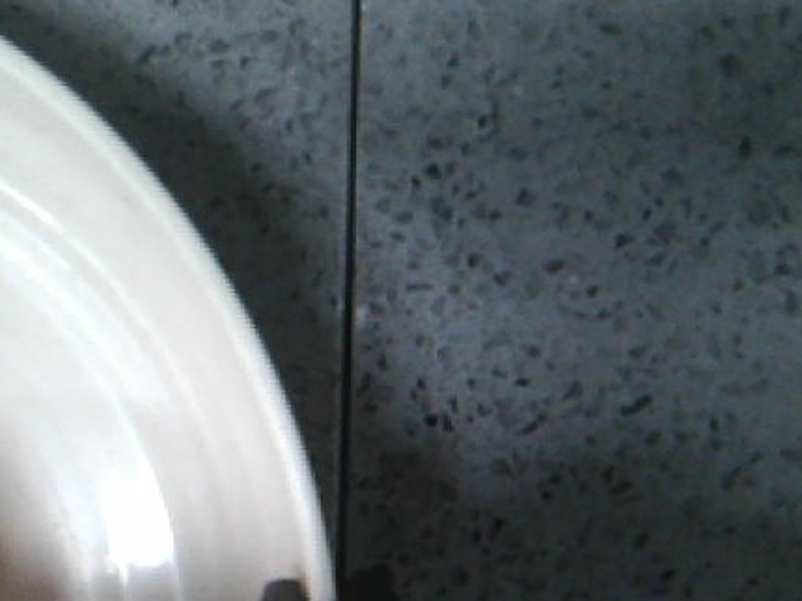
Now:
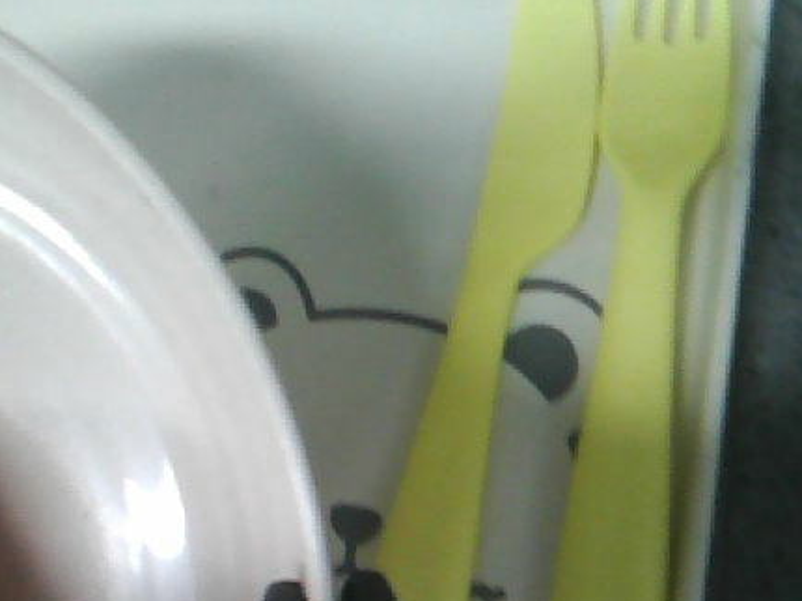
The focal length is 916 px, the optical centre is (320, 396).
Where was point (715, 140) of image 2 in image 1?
out of view
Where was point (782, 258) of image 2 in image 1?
out of view
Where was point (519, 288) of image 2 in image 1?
out of view
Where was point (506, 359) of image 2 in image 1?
out of view
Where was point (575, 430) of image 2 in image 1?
out of view
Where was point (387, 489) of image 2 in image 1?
out of view
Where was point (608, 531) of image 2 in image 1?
out of view
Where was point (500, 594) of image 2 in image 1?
out of view
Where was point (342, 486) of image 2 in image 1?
out of view
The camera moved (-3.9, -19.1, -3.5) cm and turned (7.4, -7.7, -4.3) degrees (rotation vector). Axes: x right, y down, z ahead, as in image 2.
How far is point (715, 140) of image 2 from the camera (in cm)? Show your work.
Same point in image 1: out of view, so can't triangulate
Depth by eye ≈ 18.6 cm
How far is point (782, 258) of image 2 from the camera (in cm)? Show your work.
Same point in image 1: out of view, so can't triangulate
Depth by eye ≈ 19.0 cm
